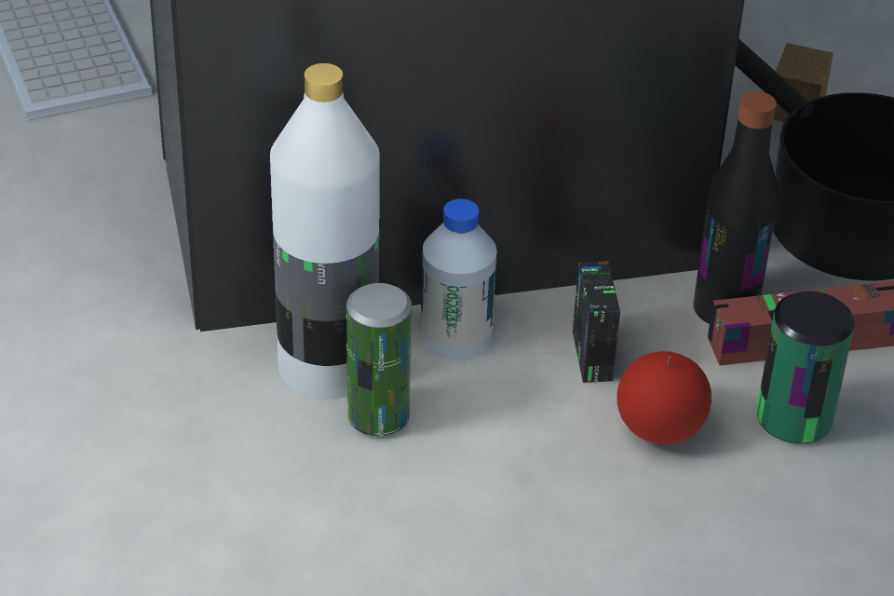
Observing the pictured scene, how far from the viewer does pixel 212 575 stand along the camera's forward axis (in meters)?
1.587

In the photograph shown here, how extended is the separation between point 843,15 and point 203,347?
856mm

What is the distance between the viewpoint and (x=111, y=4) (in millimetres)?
2166

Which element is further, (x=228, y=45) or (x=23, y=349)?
(x=23, y=349)

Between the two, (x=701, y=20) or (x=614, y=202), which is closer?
(x=701, y=20)

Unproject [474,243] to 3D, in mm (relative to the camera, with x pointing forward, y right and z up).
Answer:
(1713, 23, 46)

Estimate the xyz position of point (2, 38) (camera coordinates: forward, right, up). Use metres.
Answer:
(2.109, -0.466, 0.272)

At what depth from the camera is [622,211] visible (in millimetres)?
1812

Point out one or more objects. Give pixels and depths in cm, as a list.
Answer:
- bottle [458,285]: 172.2 cm
- can [805,366]: 165.0 cm

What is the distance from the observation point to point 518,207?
178.2 centimetres

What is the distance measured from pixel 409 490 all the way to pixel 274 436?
130 millimetres

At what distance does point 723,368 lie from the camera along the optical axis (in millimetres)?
1781

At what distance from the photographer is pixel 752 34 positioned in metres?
2.176

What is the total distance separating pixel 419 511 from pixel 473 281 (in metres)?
0.209

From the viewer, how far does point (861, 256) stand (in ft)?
6.090

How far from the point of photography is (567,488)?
1667 mm

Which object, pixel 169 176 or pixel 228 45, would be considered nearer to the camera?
pixel 228 45

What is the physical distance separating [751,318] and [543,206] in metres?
0.208
